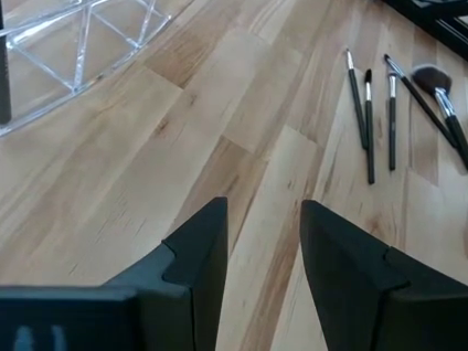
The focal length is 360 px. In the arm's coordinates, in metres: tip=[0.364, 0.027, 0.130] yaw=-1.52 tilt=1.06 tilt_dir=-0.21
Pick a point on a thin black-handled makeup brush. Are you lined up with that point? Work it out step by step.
Thin black-handled makeup brush: pixel (431, 78)
Going straight down, the gripper lands at: (164, 314)
Gap right in the image: about 0.295 m
Gap up in the image: about 0.301 m
Image right, in the arm's axes = (cos(yaw), sin(yaw)) = (cos(-1.52), sin(-1.52)) = (0.051, -0.999)
Image up, in the arm's axes = (-sin(yaw), cos(yaw)) = (0.999, 0.051)
Move = gap right * image right + gap up * image up = 0.295 * (0.051, -0.999) + 0.301 * (0.999, 0.051) = (0.316, -0.279) m
New position = tip + move = (0.364, 0.027) + (0.316, -0.279) = (0.680, -0.252) m
Distance to move = sqrt(0.316^2 + (-0.279)^2) = 0.422 m
Lined up (within 0.02 m)? 0.422 >= 0.02, so no
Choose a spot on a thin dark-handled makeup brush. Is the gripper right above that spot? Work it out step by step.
Thin dark-handled makeup brush: pixel (367, 80)
Going straight down, the gripper lands at: (164, 314)
Gap right in the image: about 0.195 m
Gap up in the image: about 0.265 m
Image right, in the arm's axes = (cos(yaw), sin(yaw)) = (cos(-1.52), sin(-1.52)) = (0.051, -0.999)
Image up, in the arm's axes = (-sin(yaw), cos(yaw)) = (0.999, 0.051)
Move = gap right * image right + gap up * image up = 0.195 * (0.051, -0.999) + 0.265 * (0.999, 0.051) = (0.275, -0.181) m
New position = tip + move = (0.364, 0.027) + (0.275, -0.181) = (0.639, -0.154) m
Distance to move = sqrt(0.275^2 + (-0.181)^2) = 0.329 m
Lined up (within 0.02 m)? 0.329 >= 0.02, so no
